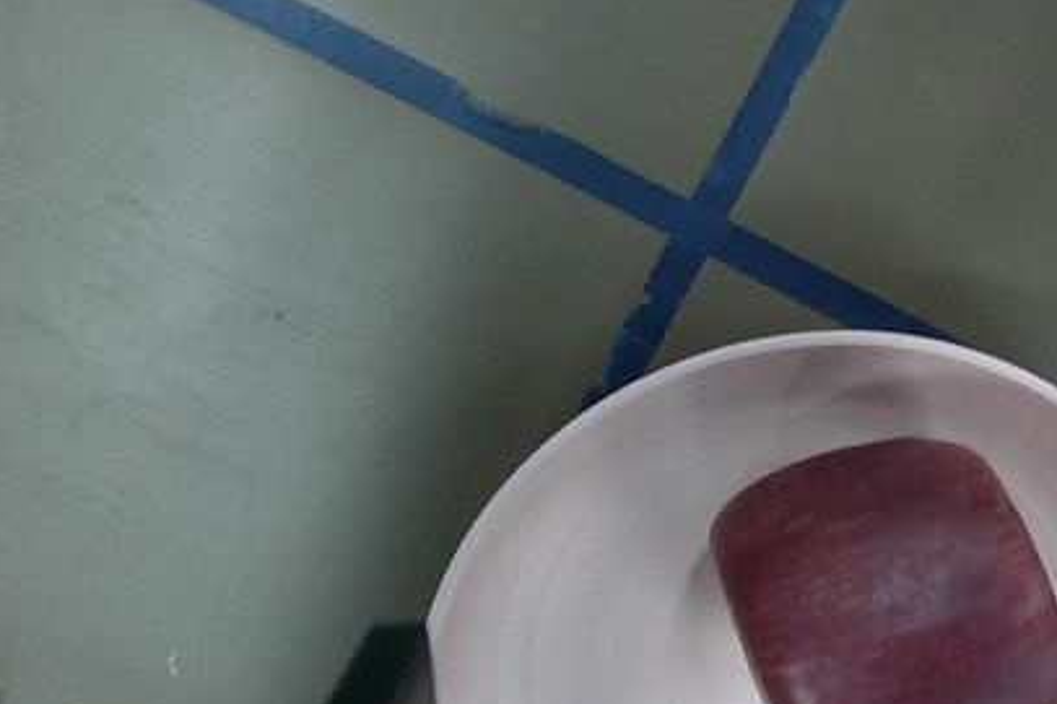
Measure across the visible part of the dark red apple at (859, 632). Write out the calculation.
Actual span ~ 6.3 cm
Edge pixels: (755, 672), (1042, 564)
Span in the image = sqrt((1042 - 755)**2 + (672 - 564)**2) = 307 px
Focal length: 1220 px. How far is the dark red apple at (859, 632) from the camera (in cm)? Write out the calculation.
Depth = focal length * actual span / span in the image = 1220 * 6.3 / 307 = 25.0 cm
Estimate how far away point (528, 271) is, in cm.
28.8
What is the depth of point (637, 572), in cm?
30.7
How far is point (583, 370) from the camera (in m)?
0.296
